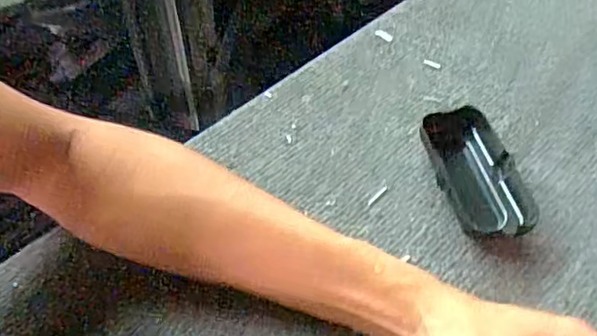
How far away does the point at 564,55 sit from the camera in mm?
518

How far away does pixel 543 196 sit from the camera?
43.2cm

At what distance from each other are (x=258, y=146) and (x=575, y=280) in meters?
0.243

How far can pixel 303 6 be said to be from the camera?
1.032 m

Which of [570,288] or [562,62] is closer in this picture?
[570,288]

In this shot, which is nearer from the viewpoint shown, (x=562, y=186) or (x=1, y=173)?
(x=1, y=173)

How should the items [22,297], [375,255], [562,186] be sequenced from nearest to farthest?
[375,255], [22,297], [562,186]

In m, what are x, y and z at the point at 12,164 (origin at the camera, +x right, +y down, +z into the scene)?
(-0.172, -0.002, 0.352)

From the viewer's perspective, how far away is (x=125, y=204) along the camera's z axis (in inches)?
13.96

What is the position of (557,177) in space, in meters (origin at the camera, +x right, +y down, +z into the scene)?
(0.195, 0.007, 0.442)

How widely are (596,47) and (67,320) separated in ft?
1.592

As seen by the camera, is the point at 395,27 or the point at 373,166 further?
the point at 395,27

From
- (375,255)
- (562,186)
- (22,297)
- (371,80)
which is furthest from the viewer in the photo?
(371,80)

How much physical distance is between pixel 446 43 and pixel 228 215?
285mm

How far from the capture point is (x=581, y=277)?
0.393 metres

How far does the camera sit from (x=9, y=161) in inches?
13.74

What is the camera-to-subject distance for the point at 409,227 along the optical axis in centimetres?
41.4

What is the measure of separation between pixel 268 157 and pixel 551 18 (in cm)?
31.0

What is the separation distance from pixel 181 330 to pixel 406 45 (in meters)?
0.314

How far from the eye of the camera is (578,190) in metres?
0.434

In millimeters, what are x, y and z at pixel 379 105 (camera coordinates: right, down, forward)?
(67, -52, 485)

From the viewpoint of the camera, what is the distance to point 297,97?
488mm

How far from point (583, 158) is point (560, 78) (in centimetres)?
8.5
